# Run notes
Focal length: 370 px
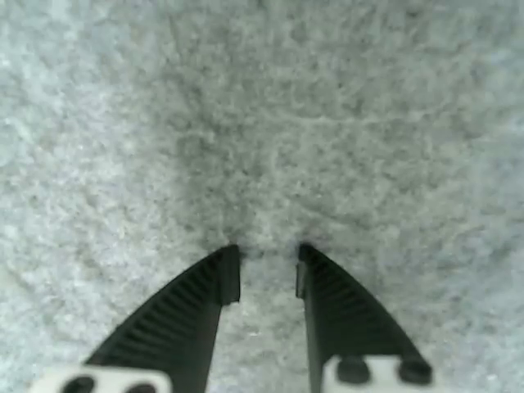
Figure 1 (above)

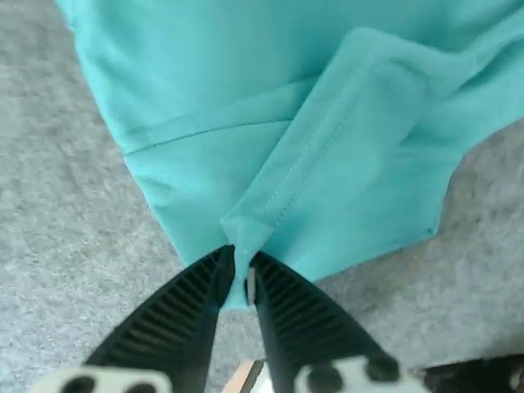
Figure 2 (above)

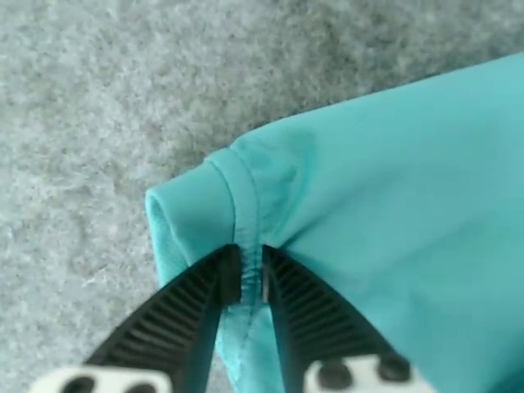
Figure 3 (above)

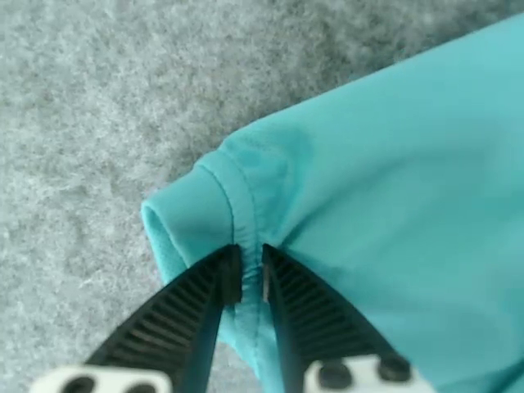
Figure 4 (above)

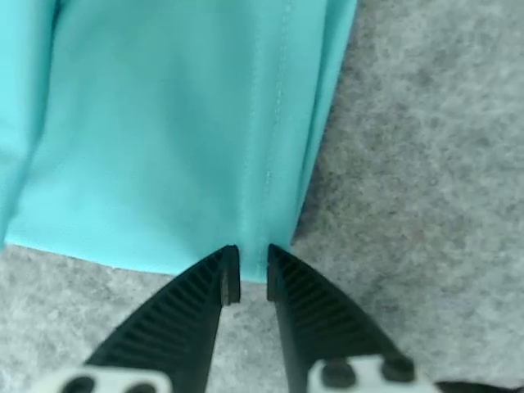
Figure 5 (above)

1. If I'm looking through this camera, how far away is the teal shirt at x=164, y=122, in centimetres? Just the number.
11.4
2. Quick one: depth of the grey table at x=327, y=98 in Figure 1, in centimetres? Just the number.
9.5
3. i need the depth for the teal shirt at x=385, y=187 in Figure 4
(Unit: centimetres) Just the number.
11.8
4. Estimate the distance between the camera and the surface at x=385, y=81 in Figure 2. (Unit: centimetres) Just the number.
15.1
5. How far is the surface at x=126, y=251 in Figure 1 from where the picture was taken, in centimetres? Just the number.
11.9
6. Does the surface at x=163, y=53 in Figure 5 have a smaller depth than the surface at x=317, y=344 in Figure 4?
no
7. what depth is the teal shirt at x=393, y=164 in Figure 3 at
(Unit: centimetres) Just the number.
11.5
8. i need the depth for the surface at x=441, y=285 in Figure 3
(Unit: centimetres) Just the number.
12.5
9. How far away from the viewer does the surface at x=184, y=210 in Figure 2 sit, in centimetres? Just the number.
18.3
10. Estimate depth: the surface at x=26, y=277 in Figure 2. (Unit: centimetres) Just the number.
21.5
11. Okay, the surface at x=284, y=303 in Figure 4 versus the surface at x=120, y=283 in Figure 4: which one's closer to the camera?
surface at x=284, y=303 in Figure 4
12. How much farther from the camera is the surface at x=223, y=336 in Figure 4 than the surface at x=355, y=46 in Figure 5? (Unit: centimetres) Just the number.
2.3
